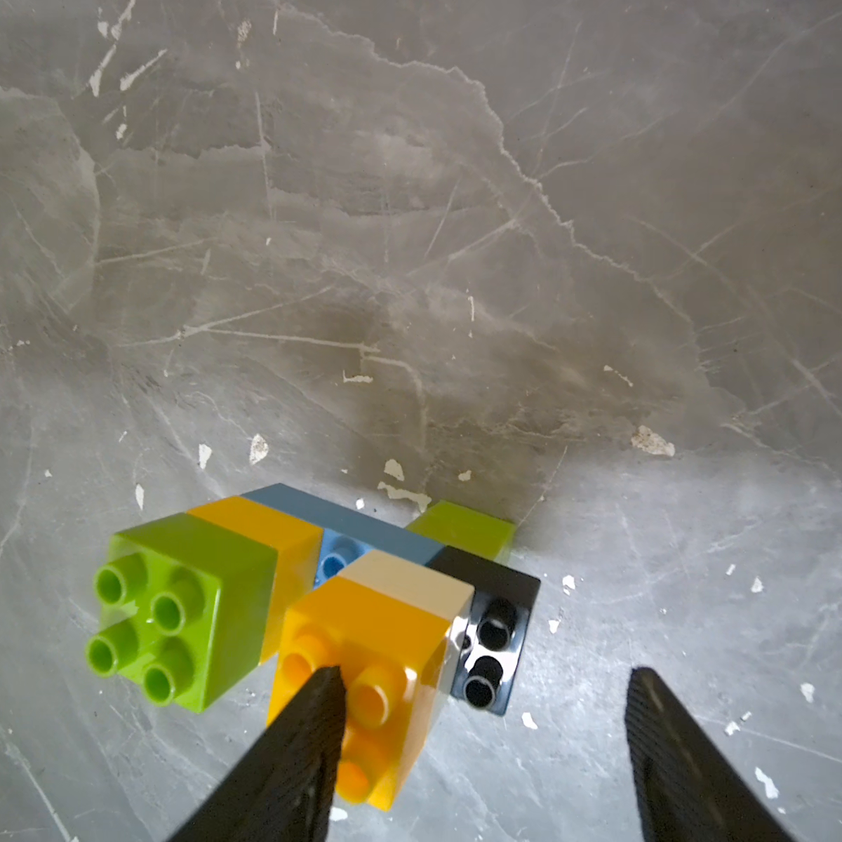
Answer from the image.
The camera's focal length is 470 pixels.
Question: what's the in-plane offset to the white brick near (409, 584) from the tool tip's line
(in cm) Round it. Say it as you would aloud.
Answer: two centimetres to the left, zero centimetres up

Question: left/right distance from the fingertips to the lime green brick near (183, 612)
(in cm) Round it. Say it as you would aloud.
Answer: seven centimetres to the left

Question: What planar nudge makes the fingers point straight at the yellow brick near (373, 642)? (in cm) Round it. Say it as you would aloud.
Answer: two centimetres to the left, one centimetre up

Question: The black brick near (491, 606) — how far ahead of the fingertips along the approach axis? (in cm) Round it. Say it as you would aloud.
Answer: three centimetres

